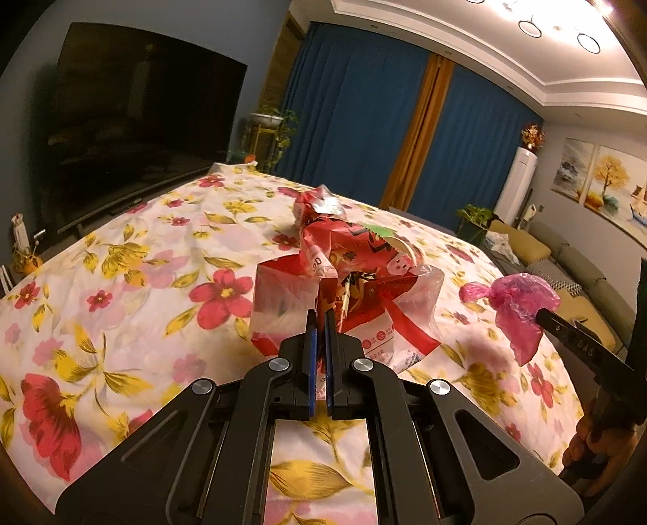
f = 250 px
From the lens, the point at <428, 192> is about 3.03 meters away.
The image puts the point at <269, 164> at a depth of 2.17 meters.
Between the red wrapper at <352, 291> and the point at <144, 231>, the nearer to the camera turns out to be the red wrapper at <352, 291>.
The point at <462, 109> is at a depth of 2.42 meters.
